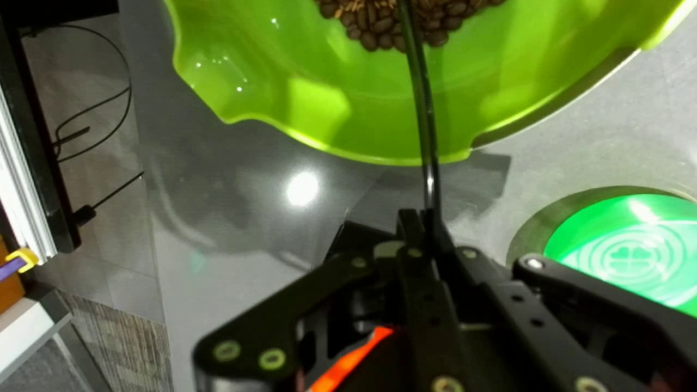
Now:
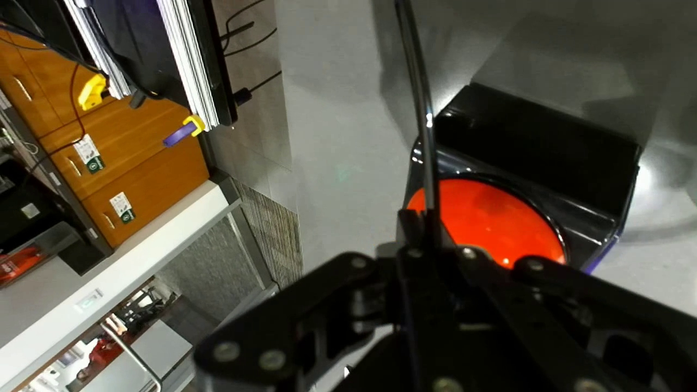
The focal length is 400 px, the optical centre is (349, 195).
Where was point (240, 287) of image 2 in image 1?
out of view
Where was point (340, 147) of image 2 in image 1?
[219, 279]
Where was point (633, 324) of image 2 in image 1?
on the gripper
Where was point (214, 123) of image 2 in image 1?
[51, 253]
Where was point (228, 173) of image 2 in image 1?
[52, 285]
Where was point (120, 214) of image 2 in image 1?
out of view
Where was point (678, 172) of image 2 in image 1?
hidden
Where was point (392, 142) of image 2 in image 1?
[274, 271]
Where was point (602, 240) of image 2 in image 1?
hidden
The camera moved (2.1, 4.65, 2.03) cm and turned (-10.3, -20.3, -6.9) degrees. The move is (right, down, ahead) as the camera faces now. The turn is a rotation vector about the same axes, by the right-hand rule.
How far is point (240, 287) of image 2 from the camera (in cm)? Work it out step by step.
Same point in image 1: out of view, so can't triangulate
Depth by eye ≈ 357.8 cm
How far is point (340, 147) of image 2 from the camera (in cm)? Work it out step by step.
Same point in image 1: (219, 279)
Lens distortion: small
With the camera's turn undone = (219, 279) rotated by (10.3, 20.3, 6.9) degrees = (362, 196)
Disparity in y = 196 − 147 = 49 px
Pixels from centre = 196 − 195 = 1 px
Depth = (focal length × move down − pixels from centre × move ahead) ÷ disparity = (400 × 4.65 − 1 × 2.03) ÷ 49 = (1860 − 2.03) ÷ 49 = 1857.97 ÷ 49 = 37.9 cm
